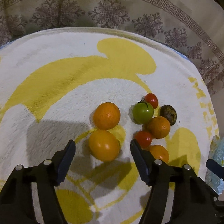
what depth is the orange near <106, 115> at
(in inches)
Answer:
Looks like 5.0 inches.
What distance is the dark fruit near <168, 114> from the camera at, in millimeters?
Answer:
That's 164 millimeters.
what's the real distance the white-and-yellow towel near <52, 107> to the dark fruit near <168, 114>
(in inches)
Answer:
I'd say 7.7 inches.
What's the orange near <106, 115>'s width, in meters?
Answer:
Around 0.038 meters, I'd say.
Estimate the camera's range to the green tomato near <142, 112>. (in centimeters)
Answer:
Looks like 14.8 centimeters.
